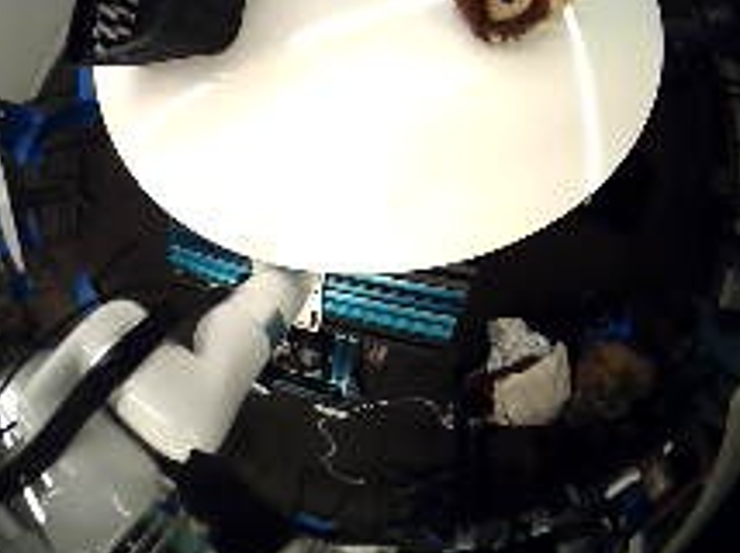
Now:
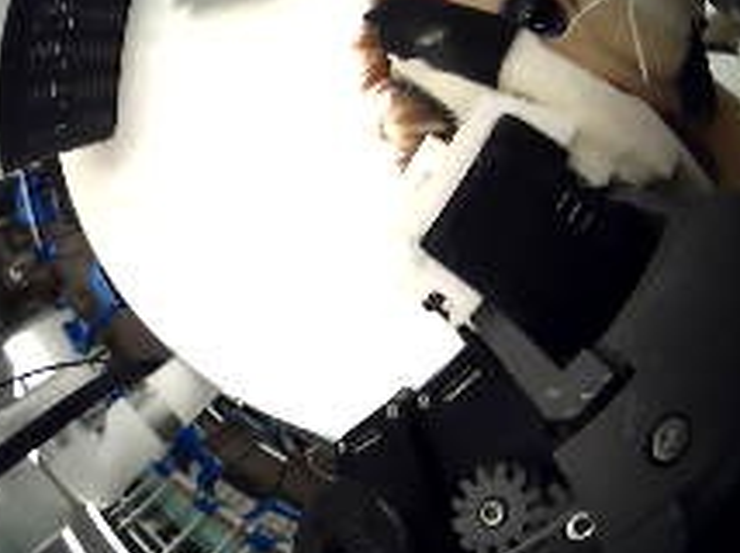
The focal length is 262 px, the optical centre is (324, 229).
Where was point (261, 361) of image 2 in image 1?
[389, 193]
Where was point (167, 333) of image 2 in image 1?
[260, 234]
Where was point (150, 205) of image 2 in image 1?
[277, 91]
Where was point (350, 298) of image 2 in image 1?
[462, 103]
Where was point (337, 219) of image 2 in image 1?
[450, 59]
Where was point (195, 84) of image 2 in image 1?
[344, 1]
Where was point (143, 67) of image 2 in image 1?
out of view
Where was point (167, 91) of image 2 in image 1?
[313, 6]
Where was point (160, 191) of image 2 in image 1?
[296, 74]
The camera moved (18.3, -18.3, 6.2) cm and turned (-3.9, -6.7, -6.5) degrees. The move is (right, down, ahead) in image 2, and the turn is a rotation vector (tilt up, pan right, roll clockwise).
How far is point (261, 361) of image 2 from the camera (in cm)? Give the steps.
In image 1: (389, 193)
Lens distortion: too large to triangulate
Depth by eye ≈ 23.8 cm
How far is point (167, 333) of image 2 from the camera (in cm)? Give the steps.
In image 1: (260, 234)
Lens distortion: too large to triangulate
Depth by eye ≈ 33.8 cm
